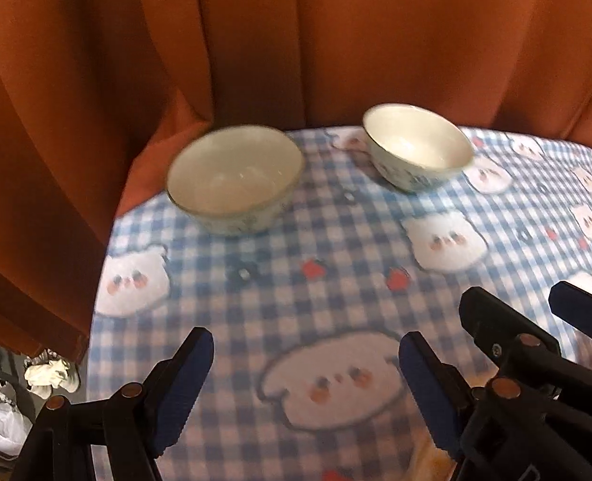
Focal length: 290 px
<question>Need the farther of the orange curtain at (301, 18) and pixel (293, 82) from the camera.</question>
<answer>Pixel (293, 82).</answer>
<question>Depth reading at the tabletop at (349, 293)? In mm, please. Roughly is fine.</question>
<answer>252 mm.</answer>
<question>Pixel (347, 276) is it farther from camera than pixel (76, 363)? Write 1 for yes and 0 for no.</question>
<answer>0</answer>
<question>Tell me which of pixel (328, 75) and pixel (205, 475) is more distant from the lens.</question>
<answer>Pixel (328, 75).</answer>
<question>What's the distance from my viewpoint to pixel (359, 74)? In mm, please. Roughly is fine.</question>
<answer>328 mm.</answer>
